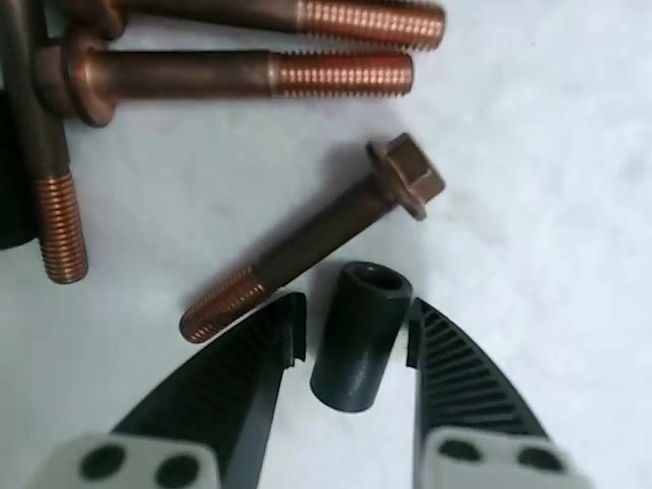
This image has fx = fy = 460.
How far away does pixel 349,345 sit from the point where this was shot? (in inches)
Roughly 4.8 inches.
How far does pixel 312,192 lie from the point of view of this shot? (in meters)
Roughly 0.121 meters.
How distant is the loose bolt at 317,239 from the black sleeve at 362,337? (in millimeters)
Roughly 28 millimeters.
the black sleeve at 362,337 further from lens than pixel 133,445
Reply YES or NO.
YES.
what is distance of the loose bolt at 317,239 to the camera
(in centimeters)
Roughly 11.6 centimeters.
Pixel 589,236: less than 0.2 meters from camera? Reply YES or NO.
YES.
